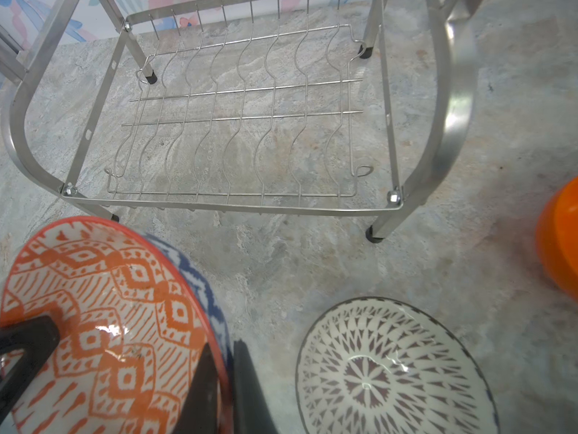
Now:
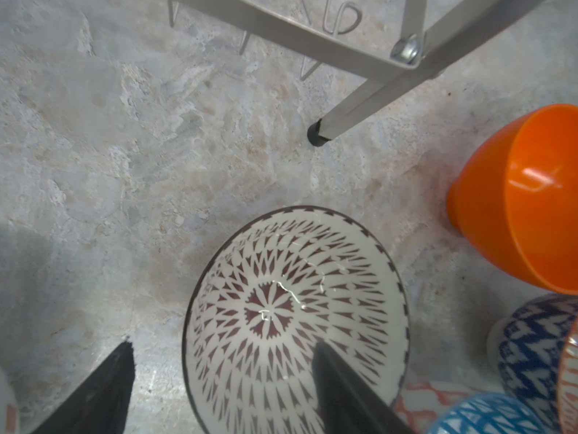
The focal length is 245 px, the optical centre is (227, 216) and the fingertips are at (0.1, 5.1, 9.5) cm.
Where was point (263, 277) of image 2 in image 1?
[354, 352]
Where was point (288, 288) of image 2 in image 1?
[379, 362]
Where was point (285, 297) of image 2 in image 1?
[378, 370]
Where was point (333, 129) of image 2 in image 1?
[384, 229]
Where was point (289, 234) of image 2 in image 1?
[362, 317]
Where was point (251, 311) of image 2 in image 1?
[350, 382]
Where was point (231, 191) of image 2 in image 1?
[316, 288]
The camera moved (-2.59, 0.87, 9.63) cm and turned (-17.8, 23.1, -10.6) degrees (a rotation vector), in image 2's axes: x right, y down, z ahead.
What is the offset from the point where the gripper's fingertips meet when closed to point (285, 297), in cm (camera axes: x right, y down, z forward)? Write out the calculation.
Match in image 1: (378, 370)
Lens distortion: small, but non-square pixels can throw off triangulation
Estimated depth ≈ 16.8 cm
Right of the camera ≈ 4.0 cm
Down from the camera ≈ 5.2 cm
Offset = (right, down, depth) − fingertips = (4.0, 5.2, 16.8) − (0.1, 5.1, 9.5) = (3.9, 0.1, 7.3) cm
Between the fingers? no
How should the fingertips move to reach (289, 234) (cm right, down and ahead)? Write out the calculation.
Match in image 1: (362, 317)
Lens distortion: small
With the camera's turn undone = (362, 317) rotated by (17.8, -23.1, 10.6) degrees = (236, 240)
Disparity in x = 236 − 289 = -53 px
Pixels from centre = 236 − 227 = 9 px
Depth = (focal length × move right − pixels from centre × move ahead) ÷ disparity = (245 × (-2.59) − 9 × 9.63) ÷ (-53) = (-634.55 − 86.67) ÷ (-53) = -721.22 ÷ (-53) = 13.6 cm
Right of the camera = (x − centre x) × depth ÷ focal length = (289 − 227) × 13.6 ÷ 245 = 3.4 cm
Down from the camera = (y − centre y) × depth ÷ focal length = (234 − 216) × 13.6 ÷ 245 = 1.0 cm
Offset = (right, down, depth) − fingertips = (3.4, 1.0, 13.6) − (0.1, 5.1, 9.5) = (3.3, -4.1, 4.1) cm
Between the fingers? no
